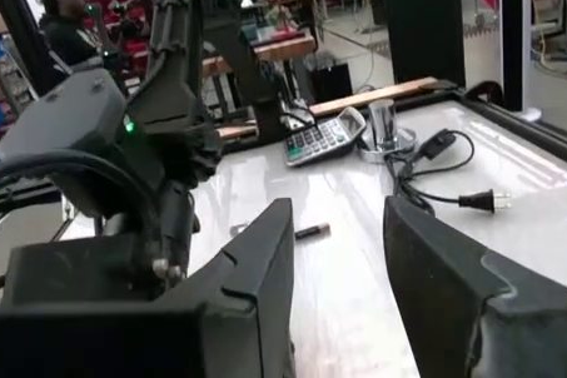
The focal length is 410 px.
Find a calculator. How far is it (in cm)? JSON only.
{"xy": [324, 142], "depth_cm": 67.6}
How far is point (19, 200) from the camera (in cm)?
76.9
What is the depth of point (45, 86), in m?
0.70
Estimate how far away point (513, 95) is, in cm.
265.0
